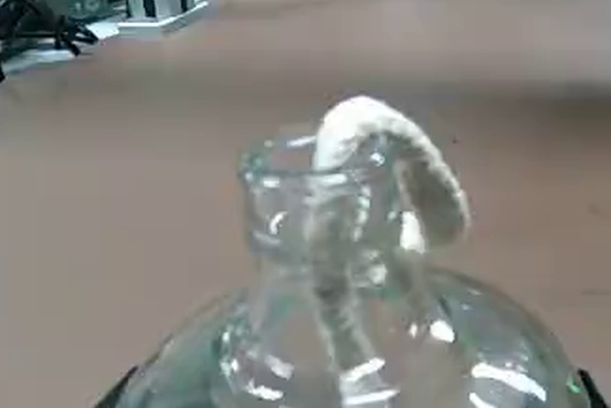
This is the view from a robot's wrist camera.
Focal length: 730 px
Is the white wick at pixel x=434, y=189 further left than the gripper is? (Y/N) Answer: N
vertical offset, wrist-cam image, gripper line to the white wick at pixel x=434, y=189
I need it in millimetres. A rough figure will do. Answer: up: 45
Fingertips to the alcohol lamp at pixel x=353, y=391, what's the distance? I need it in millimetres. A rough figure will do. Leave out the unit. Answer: 53
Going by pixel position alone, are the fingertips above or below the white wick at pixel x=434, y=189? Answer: below
